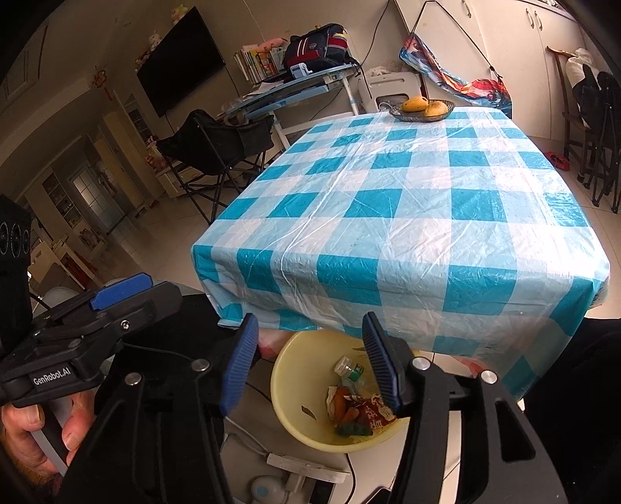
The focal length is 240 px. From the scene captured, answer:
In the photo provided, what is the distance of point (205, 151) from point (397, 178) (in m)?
1.07

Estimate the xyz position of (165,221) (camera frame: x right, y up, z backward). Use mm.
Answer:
(-1503, 406, -2128)

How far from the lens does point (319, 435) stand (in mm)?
294

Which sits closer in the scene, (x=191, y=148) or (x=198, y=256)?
(x=198, y=256)

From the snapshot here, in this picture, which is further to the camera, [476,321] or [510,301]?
[476,321]

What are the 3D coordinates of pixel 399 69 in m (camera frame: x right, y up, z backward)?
(0.523, 1.114, -0.986)

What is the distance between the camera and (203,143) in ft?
3.15

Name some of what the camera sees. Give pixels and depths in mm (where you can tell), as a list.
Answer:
- power strip (307, 469)
- small plastic bottle (349, 368): 429 mm
- blue-and-white checked plastic cloth (419, 202): 218 mm
- red snack wrapper (373, 415): 384 mm

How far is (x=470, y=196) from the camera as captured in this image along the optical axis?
19.4 cm

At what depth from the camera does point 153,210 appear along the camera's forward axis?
9.288 feet

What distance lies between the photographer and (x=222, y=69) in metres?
1.42

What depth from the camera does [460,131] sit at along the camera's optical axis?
1.006 feet

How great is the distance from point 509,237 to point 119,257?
336.1cm

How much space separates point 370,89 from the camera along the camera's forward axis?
3.490 ft

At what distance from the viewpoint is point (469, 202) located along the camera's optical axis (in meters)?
0.19

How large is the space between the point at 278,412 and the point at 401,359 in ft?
0.92

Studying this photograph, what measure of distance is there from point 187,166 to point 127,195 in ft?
8.91

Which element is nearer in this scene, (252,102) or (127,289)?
(127,289)
